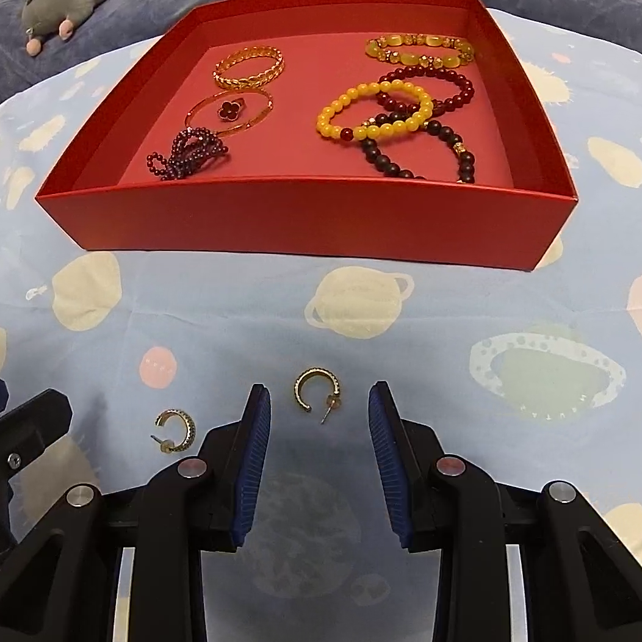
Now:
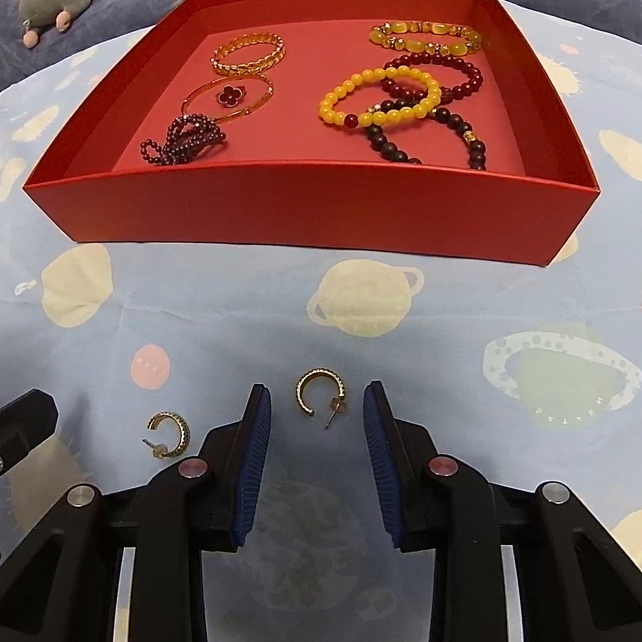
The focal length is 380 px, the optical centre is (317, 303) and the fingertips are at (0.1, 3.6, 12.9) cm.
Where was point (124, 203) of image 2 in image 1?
[132, 214]
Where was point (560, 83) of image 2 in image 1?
[549, 94]
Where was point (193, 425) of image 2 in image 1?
[198, 421]
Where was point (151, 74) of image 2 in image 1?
[156, 87]
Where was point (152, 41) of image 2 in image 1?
[156, 55]
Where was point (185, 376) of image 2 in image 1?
[190, 375]
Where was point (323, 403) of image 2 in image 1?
[319, 400]
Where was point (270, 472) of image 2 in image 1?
[269, 465]
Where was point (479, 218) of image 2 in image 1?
[465, 227]
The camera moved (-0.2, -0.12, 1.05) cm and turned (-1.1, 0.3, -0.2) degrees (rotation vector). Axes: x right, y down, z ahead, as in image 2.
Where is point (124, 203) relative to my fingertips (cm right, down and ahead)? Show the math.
In image 1: (132, 214)
Lens distortion: too large to triangulate
Estimated depth ≈ 14.2 cm
Right of the camera ≈ -8.2 cm
Down from the camera ≈ -4.2 cm
Offset = (right, down, depth) − fingertips = (-8.2, -4.2, 14.2) − (0.1, 3.6, 12.9) = (-8.3, -7.8, 1.3) cm
Between the fingers? no
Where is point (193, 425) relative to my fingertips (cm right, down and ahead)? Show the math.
In image 1: (198, 421)
Lens distortion: significant, but it mostly cancels in the depth
Corrected for the turn = (198, 421) rotated by (1.1, -0.3, 0.2) degrees = (196, 413)
Shift in y = 413 − 425 = -12 px
Pixels from centre = 413 − 303 = 110 px
Depth = (focal length × move down − pixels from centre × move ahead) / shift = (380 × (-0.12) − 110 × 1.05) / (-12) = (-45.6 − 115.5) / (-12) = -161.1 / (-12) = 13.4 cm
Right of the camera ≈ -4.8 cm
Down from the camera ≈ 4.7 cm
Offset = (right, down, depth) − fingertips = (-4.8, 4.7, 13.4) − (0.1, 3.6, 12.9) = (-4.9, 1.1, 0.5) cm
Between the fingers? maybe
